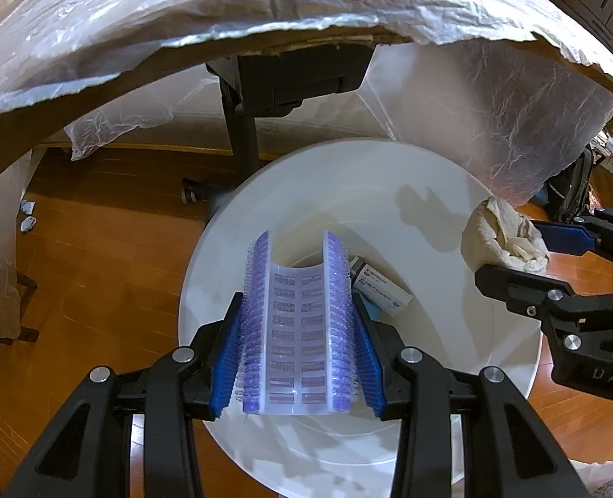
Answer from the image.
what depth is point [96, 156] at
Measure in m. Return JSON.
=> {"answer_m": 0.985}
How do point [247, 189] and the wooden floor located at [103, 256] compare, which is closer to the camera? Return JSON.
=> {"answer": "point [247, 189]"}
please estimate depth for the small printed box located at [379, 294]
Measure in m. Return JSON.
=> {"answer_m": 0.356}
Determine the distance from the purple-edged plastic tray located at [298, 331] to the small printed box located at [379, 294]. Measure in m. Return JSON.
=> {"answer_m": 0.283}
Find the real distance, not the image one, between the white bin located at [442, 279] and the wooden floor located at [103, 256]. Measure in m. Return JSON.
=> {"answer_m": 1.048}
